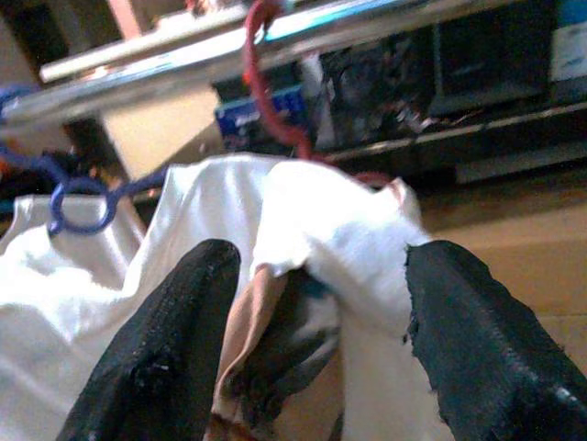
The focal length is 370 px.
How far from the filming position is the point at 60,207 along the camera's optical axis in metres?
0.269

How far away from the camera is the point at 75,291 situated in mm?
243

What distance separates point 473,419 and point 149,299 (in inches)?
2.53

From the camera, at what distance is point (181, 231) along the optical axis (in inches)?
11.17

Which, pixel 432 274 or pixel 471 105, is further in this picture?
pixel 471 105

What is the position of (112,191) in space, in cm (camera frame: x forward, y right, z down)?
(27.7, -13.6, -1.9)

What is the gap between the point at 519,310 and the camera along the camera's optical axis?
0.070 metres

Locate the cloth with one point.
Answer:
[339, 231]

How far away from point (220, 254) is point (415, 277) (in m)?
0.051

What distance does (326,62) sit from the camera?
2.793 feet

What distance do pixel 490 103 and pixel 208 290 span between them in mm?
655

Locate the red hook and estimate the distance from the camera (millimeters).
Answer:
[251,57], 173 millimeters

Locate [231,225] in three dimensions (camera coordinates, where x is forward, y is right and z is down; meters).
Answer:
(0.299, -0.050, 0.007)

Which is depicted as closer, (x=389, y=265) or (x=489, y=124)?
(x=389, y=265)

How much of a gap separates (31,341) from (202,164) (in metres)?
0.161

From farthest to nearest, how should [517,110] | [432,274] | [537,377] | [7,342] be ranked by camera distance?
[517,110]
[7,342]
[432,274]
[537,377]

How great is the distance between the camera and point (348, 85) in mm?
837

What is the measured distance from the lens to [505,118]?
60.1cm

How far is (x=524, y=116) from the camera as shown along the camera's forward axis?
0.593m
